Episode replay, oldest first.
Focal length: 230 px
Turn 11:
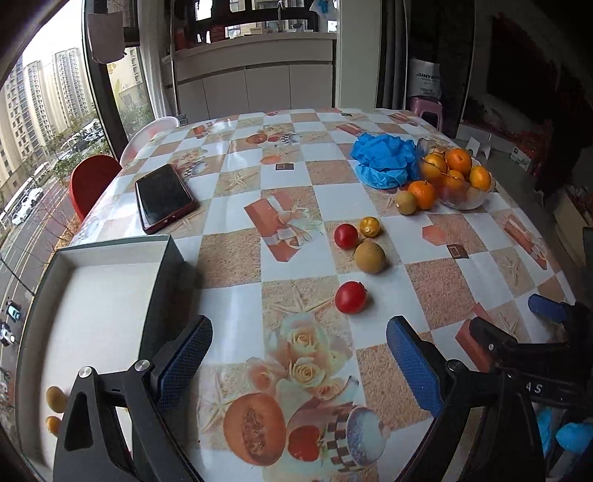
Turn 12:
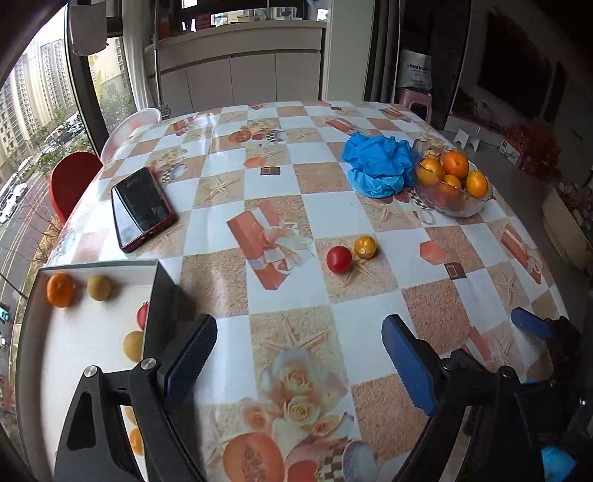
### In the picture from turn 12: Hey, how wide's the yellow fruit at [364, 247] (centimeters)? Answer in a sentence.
To grasp the yellow fruit at [364, 247], the gripper must open about 2.2 centimeters.

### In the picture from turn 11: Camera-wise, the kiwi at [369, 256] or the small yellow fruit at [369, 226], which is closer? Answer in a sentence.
Of the small yellow fruit at [369, 226] and the kiwi at [369, 256], the one nearer the lens is the kiwi.

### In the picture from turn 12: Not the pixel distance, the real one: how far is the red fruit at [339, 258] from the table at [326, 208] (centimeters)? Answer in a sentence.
Measured point to point, the red fruit at [339, 258] and the table at [326, 208] are 7.9 centimeters apart.

